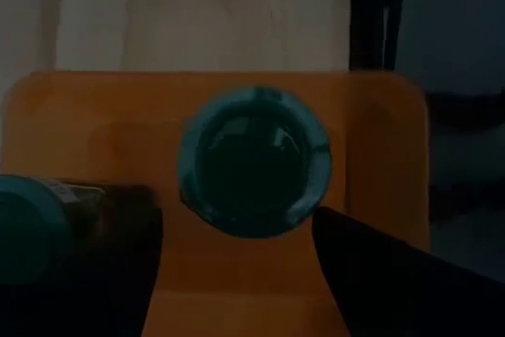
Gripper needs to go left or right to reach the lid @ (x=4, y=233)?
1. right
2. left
2
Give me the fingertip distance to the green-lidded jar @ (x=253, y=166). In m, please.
0.025 m.
